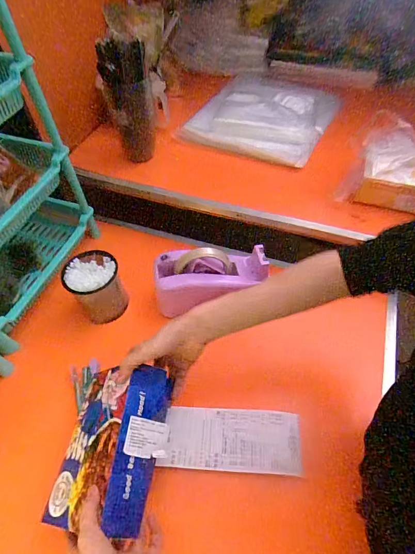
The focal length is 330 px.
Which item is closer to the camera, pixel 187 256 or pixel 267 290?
pixel 267 290

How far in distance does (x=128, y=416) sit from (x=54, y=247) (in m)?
0.421

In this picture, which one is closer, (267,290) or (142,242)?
(267,290)

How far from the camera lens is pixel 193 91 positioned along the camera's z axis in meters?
0.953

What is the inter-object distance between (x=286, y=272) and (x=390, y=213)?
0.995 ft

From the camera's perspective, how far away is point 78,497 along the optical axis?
36.3 cm

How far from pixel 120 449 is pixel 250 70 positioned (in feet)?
2.909

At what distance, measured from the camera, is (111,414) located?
0.393 meters

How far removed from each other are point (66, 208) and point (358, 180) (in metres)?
0.545

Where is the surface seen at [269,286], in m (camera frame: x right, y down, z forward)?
(0.077, 0.011, 0.412)

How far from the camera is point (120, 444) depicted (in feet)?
1.201

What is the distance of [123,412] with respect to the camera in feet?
1.255

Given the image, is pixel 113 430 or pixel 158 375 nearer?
pixel 113 430

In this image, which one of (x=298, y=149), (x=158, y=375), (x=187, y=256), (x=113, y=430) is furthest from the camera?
(x=298, y=149)

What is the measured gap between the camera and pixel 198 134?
2.352ft

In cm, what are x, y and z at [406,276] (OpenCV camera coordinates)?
(23.0, 0.0, 38.6)

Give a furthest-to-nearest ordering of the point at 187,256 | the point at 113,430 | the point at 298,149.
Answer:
the point at 298,149 → the point at 187,256 → the point at 113,430

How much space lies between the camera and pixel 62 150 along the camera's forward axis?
554mm

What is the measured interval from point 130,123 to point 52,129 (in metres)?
0.203

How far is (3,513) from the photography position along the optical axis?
1.579ft

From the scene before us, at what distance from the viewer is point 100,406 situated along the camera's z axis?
41.7 cm

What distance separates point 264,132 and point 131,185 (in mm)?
299

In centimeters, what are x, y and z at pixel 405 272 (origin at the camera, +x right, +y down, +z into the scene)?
(22.8, -0.6, 38.4)
